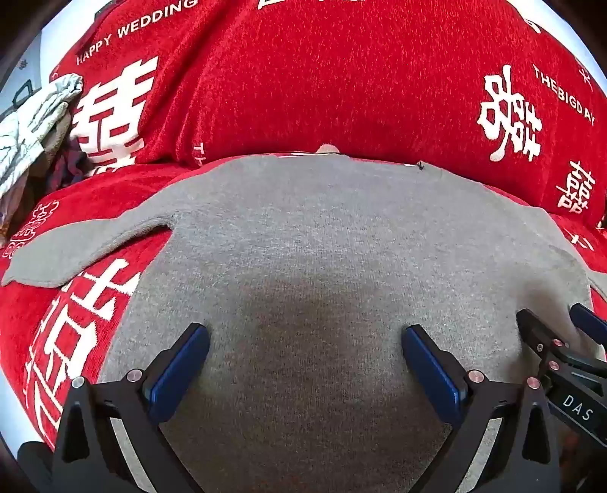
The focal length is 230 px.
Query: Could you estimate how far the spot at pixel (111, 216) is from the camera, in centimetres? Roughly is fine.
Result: 25 centimetres
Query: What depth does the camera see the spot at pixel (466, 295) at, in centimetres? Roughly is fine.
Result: 12 centimetres
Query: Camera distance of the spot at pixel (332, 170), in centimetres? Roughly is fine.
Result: 27 centimetres
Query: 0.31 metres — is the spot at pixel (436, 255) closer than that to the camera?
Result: yes
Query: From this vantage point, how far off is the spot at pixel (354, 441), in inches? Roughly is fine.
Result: 3 inches
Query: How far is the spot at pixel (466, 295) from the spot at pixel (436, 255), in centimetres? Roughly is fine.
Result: 4 centimetres
